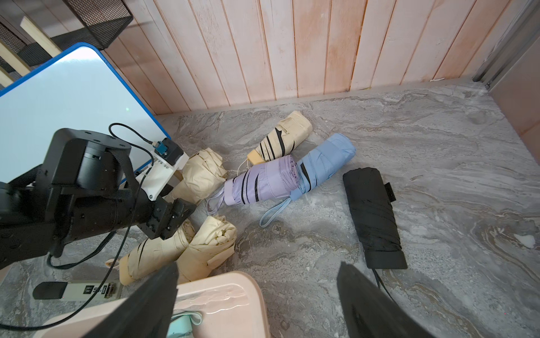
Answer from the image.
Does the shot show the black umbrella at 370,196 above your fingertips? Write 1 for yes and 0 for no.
1

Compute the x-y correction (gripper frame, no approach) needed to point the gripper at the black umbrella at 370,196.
right: 18.7 cm and down: 9.7 cm

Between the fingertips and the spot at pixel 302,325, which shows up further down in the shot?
the spot at pixel 302,325

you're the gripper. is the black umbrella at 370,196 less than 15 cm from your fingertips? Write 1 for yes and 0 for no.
0

